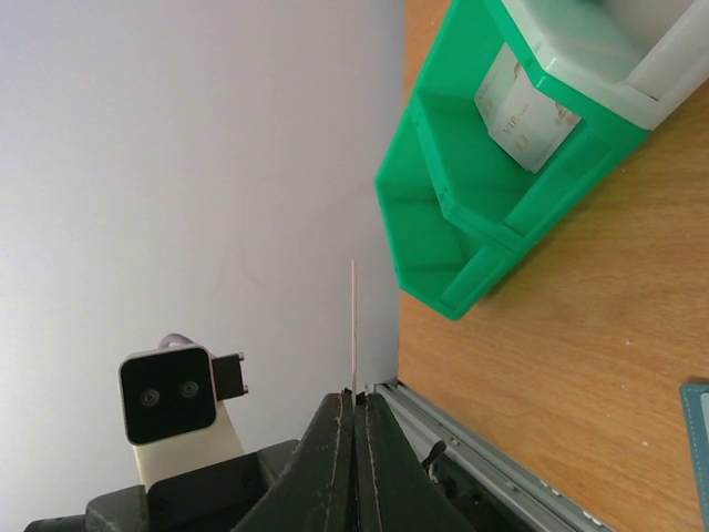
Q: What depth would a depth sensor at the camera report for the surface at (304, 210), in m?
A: 0.656
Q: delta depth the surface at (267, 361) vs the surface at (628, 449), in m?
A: 0.377
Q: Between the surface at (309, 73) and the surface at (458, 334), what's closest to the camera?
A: surface at (458, 334)
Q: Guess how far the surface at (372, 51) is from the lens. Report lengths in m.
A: 0.681
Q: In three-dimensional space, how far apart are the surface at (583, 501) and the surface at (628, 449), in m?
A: 0.063
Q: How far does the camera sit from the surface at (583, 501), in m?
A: 0.308
